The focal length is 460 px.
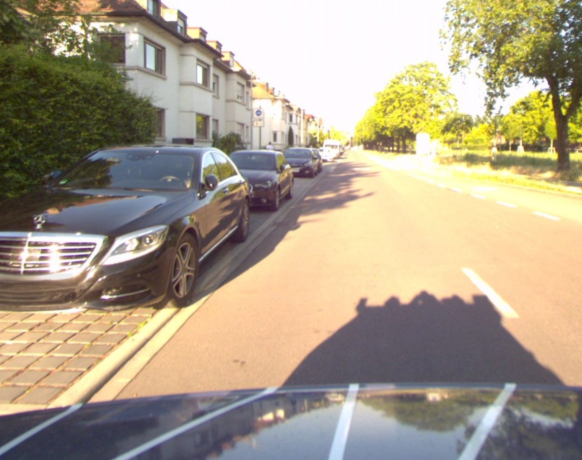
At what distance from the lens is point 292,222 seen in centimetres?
1044

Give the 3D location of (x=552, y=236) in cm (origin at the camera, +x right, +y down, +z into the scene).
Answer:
(444, 13, 740)

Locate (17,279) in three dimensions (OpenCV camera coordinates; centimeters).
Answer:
(-196, 32, 380)

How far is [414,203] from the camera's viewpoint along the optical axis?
40.6 feet

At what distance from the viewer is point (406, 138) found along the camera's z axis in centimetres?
7595

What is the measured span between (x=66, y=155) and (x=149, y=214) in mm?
6267

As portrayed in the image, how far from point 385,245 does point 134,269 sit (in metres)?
4.45

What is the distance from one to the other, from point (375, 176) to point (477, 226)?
15.1 m

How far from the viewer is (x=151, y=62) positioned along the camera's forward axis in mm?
24376

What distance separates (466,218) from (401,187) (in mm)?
7421

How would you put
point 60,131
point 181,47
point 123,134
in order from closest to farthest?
1. point 60,131
2. point 123,134
3. point 181,47

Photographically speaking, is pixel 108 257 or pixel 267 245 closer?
pixel 108 257

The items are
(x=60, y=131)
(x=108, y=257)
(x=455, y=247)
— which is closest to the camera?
(x=108, y=257)

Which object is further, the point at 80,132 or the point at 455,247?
the point at 80,132

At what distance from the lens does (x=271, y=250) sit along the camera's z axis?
7717 mm

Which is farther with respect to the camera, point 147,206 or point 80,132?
point 80,132

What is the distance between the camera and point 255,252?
25.1 ft

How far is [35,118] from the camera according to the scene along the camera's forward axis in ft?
29.3

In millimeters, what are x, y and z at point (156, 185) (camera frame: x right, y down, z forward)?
(-1990, -713, 7361)

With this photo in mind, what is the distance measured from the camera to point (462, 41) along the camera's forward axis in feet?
56.0

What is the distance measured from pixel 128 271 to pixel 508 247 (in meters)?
5.35

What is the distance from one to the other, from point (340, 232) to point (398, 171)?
19.1 metres

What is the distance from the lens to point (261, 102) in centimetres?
5187
